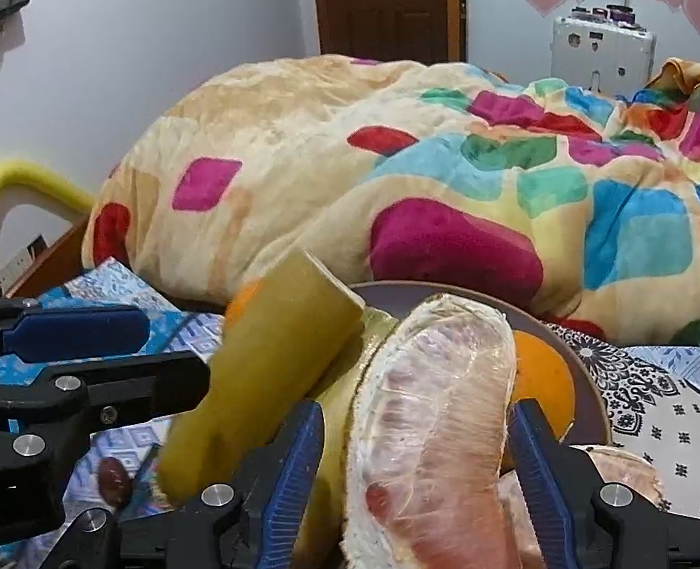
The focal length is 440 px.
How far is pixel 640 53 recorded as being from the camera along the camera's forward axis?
3.580 ft

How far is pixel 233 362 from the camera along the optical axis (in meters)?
0.148

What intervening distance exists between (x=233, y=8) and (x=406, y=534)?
2241 millimetres

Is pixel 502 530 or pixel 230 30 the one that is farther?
pixel 230 30

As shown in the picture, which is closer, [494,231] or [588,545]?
[588,545]

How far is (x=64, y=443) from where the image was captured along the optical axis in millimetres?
74

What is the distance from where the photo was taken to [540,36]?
1.514m

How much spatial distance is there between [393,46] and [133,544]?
2645mm

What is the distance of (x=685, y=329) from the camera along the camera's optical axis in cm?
31.2

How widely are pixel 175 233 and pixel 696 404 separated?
540 mm

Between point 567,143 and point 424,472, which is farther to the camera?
point 567,143

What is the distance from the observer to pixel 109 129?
1309 mm

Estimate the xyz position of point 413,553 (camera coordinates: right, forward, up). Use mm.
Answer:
(15, 105, -74)

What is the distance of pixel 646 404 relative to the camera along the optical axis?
167 millimetres

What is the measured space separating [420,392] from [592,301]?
0.996 ft

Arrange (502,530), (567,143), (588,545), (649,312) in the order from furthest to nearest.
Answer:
(567,143) > (649,312) > (502,530) > (588,545)

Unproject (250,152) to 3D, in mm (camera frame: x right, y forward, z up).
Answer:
(-133, 553, 172)

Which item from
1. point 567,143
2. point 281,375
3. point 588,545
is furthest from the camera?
point 567,143

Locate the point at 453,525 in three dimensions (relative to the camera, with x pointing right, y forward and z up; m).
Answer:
(0.027, 0.108, -0.067)

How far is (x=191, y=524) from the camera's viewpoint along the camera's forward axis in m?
0.069

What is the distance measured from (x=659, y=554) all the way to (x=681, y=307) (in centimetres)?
36.2

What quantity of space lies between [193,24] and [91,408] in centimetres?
195.6

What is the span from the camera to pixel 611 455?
0.125 meters
